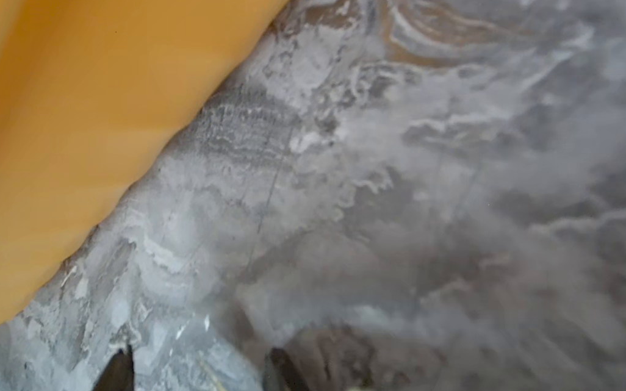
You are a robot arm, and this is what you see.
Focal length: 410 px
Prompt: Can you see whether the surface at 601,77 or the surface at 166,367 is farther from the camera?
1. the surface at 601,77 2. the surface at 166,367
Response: 2.

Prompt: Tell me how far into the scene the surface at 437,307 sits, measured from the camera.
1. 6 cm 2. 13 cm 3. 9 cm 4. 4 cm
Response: 3.

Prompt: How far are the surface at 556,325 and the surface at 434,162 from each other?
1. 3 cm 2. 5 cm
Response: 1.

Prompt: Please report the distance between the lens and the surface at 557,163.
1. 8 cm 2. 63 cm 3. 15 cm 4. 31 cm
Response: 1.

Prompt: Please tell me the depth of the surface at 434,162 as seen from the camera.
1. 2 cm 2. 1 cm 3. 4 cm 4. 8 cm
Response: 4.

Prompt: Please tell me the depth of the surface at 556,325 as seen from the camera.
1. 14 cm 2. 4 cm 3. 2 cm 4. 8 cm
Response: 4.

